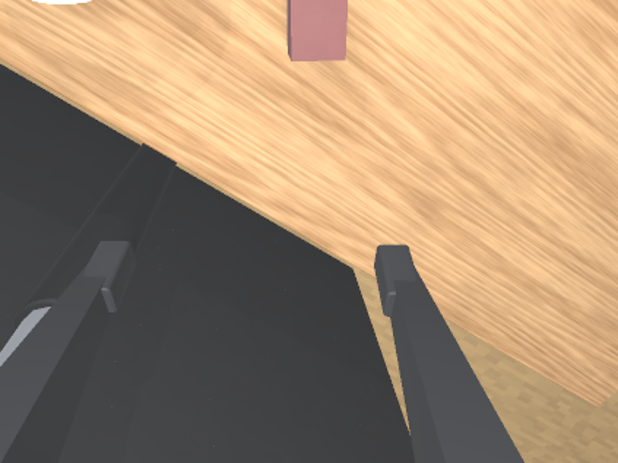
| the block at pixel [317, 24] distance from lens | 34.5 centimetres |
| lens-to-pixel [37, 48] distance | 37.5 centimetres |
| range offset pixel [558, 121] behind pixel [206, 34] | 8.1 centimetres |
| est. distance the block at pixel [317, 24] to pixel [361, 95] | 10.1 centimetres |
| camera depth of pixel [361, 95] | 42.9 centimetres |
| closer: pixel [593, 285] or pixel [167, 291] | pixel [593, 285] |
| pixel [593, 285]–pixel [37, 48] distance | 67.8 centimetres |
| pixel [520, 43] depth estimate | 42.0 centimetres |
